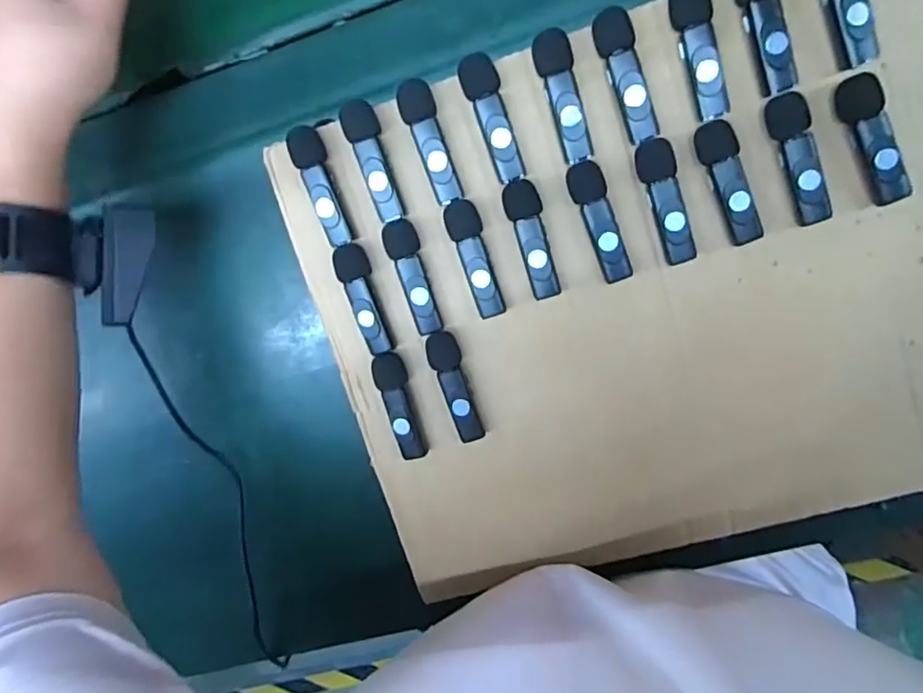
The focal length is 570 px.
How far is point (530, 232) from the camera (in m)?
0.308
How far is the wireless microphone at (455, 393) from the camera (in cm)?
33.7
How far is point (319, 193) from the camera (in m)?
0.316
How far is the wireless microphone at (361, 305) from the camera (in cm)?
33.4
